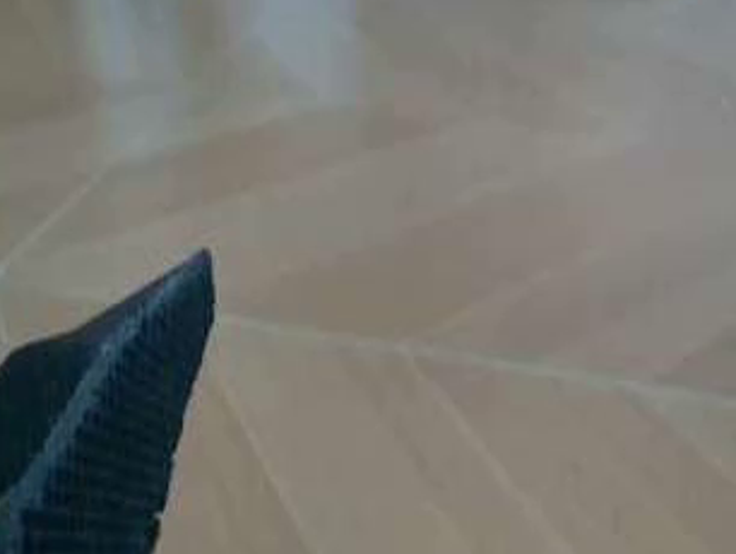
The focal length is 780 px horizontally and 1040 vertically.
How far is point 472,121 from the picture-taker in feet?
3.325

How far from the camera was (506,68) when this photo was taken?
1.153 m

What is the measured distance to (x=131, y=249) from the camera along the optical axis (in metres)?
0.818

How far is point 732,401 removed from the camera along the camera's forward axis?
0.618 meters

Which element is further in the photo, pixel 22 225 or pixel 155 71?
pixel 155 71

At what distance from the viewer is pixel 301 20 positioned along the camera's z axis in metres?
1.330

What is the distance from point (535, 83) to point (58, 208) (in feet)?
2.081

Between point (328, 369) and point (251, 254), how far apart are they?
176mm

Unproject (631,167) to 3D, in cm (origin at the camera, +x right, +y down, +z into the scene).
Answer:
(31.8, -9.9, 91.0)

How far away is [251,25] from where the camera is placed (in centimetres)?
130.6

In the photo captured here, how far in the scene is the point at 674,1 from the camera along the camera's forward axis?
1371 mm

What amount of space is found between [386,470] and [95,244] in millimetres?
403

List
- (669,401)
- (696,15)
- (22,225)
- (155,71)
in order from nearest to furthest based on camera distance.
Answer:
(669,401) < (22,225) < (155,71) < (696,15)

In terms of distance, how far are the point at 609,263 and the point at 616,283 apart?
0.090ft

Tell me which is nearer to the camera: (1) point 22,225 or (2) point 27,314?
(2) point 27,314

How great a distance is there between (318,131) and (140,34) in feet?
1.417

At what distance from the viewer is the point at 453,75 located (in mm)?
1137

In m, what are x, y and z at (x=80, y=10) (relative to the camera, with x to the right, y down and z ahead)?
(-0.482, -0.339, 1.386)

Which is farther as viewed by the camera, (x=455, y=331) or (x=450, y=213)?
(x=450, y=213)

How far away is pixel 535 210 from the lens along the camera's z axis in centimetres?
84.8

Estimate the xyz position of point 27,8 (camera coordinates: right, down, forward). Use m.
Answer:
(-0.569, -0.341, 1.389)

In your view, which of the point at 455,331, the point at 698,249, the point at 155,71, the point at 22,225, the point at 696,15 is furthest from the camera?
the point at 696,15

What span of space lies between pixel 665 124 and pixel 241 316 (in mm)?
602
